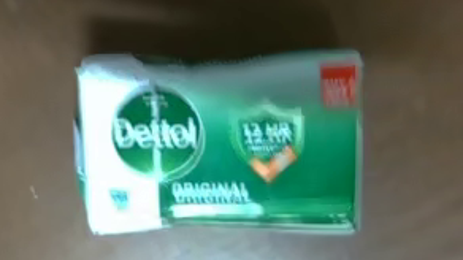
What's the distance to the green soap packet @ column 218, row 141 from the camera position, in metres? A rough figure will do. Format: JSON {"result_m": 0.15}
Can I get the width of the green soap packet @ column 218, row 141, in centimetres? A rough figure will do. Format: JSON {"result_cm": 5}
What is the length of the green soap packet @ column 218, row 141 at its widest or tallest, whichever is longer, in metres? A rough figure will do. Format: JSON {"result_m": 0.09}
